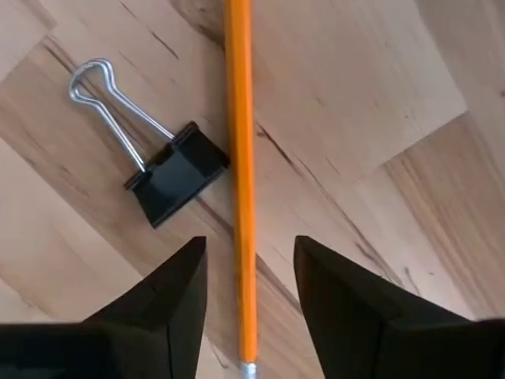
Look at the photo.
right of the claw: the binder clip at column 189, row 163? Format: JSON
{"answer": false}

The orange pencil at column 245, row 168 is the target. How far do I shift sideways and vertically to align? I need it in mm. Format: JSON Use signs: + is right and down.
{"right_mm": -3, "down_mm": -22}

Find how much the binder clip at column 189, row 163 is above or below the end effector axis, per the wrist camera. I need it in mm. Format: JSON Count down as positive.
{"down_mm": -24}

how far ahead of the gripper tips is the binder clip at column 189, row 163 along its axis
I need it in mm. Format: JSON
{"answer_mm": 14}

